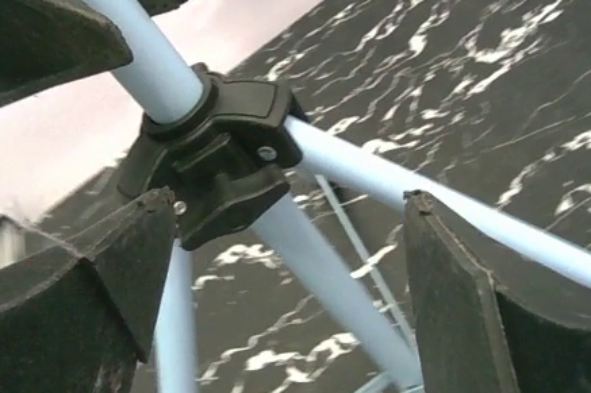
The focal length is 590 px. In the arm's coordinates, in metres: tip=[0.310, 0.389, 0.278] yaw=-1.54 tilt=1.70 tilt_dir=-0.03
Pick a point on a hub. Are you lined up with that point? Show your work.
Hub: pixel (214, 147)
Spot straight below the gripper: below the picture
Error right in the picture ~ -0.020 m
Error up in the picture ~ 0.026 m
Picture right, in the arm's axes = (cos(yaw), sin(yaw)) = (cos(-1.54), sin(-1.54)) = (0.031, -1.000)
Picture up, in the arm's axes = (-sin(yaw), cos(yaw)) = (1.000, 0.031)
Move = error right * picture right + error up * picture up = -0.020 * (0.031, -1.000) + 0.026 * (1.000, 0.031) = (0.025, 0.021) m
Goal = tip + move = (0.310, 0.389) + (0.025, 0.021) = (0.335, 0.410) m
Length of the move = sqrt(0.025**2 + 0.021**2) = 0.033 m
Lined up (within 0.02 m)? 0.033 >= 0.02, so no
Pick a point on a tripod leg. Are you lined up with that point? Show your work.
Tripod leg: pixel (336, 296)
Spot straight below the gripper: below the picture
Error right in the picture ~ -0.028 m
Error up in the picture ~ 0.039 m
Picture right, in the arm's axes = (cos(yaw), sin(yaw)) = (cos(-1.54), sin(-1.54)) = (0.031, -1.000)
Picture up, in the arm's axes = (-sin(yaw), cos(yaw)) = (1.000, 0.031)
Move = error right * picture right + error up * picture up = -0.028 * (0.031, -1.000) + 0.039 * (1.000, 0.031) = (0.038, 0.029) m
Goal = tip + move = (0.310, 0.389) + (0.038, 0.029) = (0.348, 0.418) m
Length of the move = sqrt(0.038**2 + 0.029**2) = 0.048 m
Lined up (within 0.02 m)? 0.048 >= 0.02, so no
